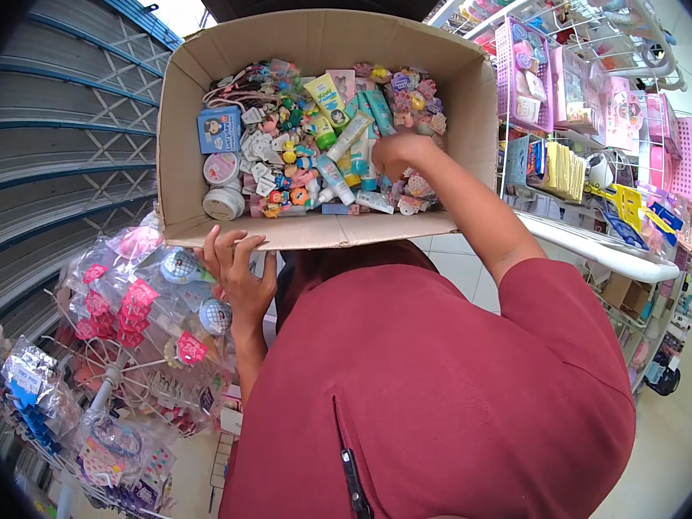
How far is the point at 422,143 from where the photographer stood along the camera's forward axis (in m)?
0.369

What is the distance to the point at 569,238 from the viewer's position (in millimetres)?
249

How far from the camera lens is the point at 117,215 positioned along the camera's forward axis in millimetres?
829

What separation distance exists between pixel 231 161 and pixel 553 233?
0.586 meters

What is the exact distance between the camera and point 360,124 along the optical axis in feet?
1.669

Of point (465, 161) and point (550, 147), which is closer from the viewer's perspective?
point (550, 147)

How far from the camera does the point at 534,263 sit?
254 millimetres

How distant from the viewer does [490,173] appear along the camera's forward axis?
15.57 inches

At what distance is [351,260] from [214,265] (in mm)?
215

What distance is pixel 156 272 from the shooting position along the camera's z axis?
0.365 meters

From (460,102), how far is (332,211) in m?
0.381

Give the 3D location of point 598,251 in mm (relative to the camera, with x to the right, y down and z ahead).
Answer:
(292, -7, 203)

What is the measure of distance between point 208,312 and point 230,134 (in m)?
0.339

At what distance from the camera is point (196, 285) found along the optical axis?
0.418 metres

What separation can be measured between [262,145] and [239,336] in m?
0.360

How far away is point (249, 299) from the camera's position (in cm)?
37.4

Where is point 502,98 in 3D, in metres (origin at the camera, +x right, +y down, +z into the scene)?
(0.306, -0.319, 0.387)

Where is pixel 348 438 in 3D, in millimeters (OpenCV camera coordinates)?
(0, 129, 161)

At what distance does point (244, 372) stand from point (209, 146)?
437 millimetres
